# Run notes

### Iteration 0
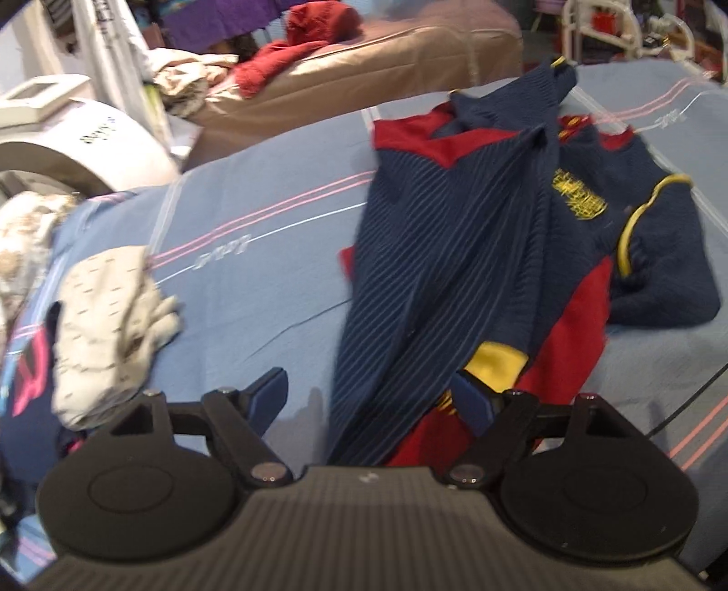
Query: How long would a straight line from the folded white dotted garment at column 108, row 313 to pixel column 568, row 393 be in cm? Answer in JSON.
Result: {"value_cm": 34.7}
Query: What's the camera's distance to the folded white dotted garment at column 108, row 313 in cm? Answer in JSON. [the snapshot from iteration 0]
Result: {"value_cm": 23.5}
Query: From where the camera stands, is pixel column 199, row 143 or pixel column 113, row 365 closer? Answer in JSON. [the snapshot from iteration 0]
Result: {"value": "pixel column 113, row 365"}

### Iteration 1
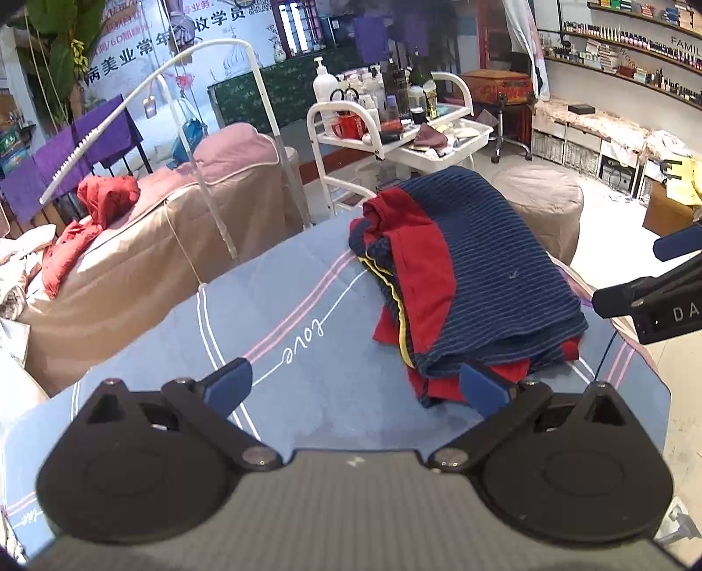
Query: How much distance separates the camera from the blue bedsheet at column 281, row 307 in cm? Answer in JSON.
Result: {"value_cm": 44.5}
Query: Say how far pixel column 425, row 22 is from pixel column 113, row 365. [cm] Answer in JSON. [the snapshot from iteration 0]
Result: {"value_cm": 132.7}
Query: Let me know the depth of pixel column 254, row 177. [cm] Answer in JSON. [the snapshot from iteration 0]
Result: {"value_cm": 40.8}
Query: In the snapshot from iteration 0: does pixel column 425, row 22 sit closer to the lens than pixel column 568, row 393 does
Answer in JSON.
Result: {"value": false}
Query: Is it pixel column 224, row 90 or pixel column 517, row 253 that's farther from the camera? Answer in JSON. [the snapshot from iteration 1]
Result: {"value": "pixel column 224, row 90"}
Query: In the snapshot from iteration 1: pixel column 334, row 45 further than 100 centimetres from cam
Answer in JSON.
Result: {"value": true}
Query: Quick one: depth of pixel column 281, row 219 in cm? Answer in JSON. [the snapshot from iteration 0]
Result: {"value_cm": 34.2}
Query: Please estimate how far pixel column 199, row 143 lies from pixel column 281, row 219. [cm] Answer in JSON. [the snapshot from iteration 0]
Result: {"value_cm": 94.5}
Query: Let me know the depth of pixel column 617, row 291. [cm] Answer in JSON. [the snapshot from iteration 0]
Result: {"value_cm": 18.2}
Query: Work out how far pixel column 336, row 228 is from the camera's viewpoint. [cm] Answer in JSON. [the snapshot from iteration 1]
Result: {"value_cm": 47.8}
